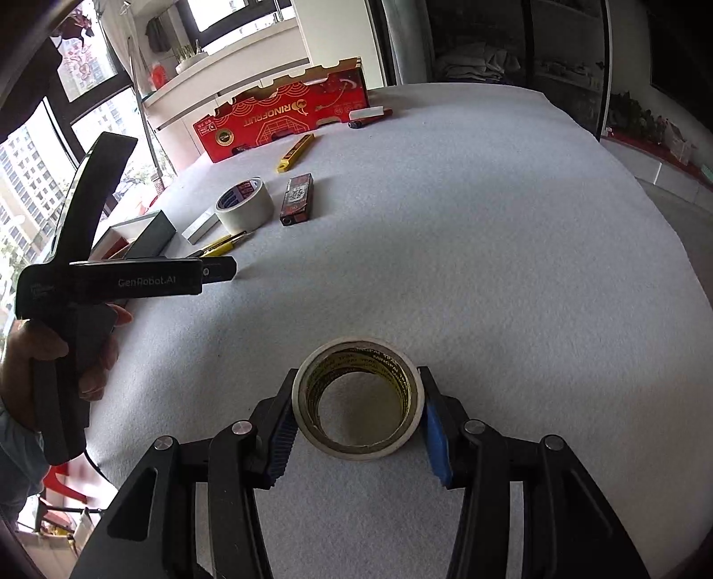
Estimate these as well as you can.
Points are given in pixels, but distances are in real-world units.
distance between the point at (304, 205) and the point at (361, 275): 0.09 m.
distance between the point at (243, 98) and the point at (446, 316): 0.65 m.
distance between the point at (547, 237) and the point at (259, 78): 1.34 m.
